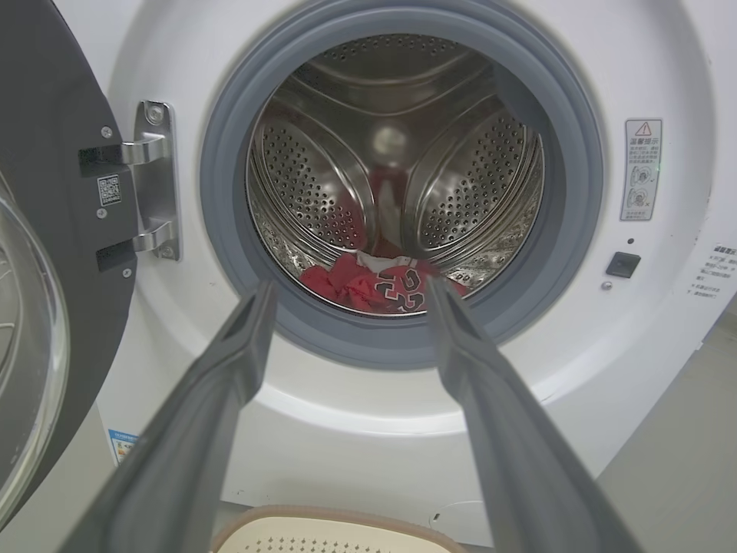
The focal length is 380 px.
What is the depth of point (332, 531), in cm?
43.7
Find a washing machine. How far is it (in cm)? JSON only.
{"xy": [566, 148], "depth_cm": 29.0}
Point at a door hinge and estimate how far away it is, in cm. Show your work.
Position in the image: (147, 154)
Edges: (143, 100), (153, 253)
Size in pixels = √((153 - 143)² + (253 - 100)²) = 153 px
Physical size ≈ 12.6 cm
Depth = focal length × physical size / size in pixels = 380 × 12.6 / 153 = 31.3 cm
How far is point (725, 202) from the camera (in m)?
0.278
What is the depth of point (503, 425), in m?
0.061
